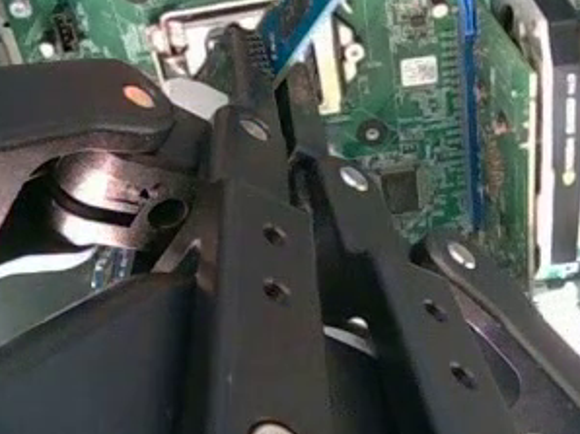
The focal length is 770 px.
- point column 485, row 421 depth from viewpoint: 8.7 cm.
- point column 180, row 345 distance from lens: 8.3 cm.
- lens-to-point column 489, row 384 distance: 9.3 cm.
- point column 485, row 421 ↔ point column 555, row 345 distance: 3.4 cm.
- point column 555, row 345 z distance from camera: 11.6 cm.
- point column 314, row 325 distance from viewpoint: 8.6 cm.
